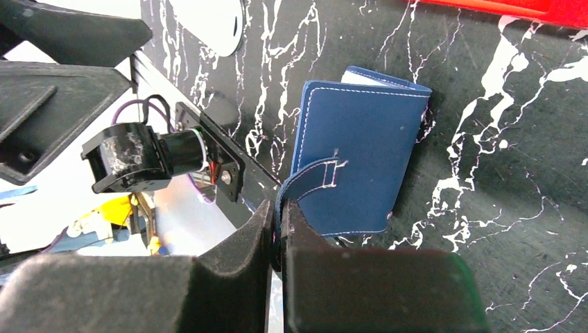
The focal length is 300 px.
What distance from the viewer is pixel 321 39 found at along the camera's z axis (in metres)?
0.25

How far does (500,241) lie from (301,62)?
0.20 metres

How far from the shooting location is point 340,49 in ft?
0.77

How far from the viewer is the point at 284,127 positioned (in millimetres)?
308

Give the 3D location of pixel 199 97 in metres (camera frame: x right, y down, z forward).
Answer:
(-0.138, -0.105, 0.435)

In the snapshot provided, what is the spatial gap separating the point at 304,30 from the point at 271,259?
0.21 m

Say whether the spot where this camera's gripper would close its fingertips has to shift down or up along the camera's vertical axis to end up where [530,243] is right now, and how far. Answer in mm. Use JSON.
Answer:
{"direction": "down", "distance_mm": 24}

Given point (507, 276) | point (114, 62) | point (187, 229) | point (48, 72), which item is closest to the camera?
point (48, 72)

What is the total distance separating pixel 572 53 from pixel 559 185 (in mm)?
65

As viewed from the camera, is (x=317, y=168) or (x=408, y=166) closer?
(x=317, y=168)

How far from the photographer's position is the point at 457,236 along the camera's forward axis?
0.20 m

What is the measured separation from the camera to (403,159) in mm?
192

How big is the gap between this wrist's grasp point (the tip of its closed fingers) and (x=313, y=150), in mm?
36

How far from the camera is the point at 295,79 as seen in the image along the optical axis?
27.9cm

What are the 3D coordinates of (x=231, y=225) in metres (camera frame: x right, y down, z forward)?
(-0.095, 0.085, 0.457)

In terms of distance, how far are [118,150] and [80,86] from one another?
20.8cm

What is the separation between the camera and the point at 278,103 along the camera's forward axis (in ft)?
1.01

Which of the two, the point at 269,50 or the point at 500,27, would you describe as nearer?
the point at 500,27

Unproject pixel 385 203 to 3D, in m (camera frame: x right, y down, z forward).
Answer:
(0.062, 0.023, 0.206)

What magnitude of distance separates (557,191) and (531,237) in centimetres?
3.0

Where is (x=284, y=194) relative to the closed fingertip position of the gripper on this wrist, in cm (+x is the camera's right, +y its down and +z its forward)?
(0.3, -0.5, 0.1)

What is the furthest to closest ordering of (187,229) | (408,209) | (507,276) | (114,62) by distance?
(187,229)
(114,62)
(408,209)
(507,276)

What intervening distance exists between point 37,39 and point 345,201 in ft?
0.84

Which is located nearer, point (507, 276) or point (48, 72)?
point (48, 72)

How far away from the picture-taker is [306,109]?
152 mm

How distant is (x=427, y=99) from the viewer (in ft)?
0.58

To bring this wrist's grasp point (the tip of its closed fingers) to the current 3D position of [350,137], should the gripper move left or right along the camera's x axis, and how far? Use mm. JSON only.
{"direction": "right", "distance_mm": 39}
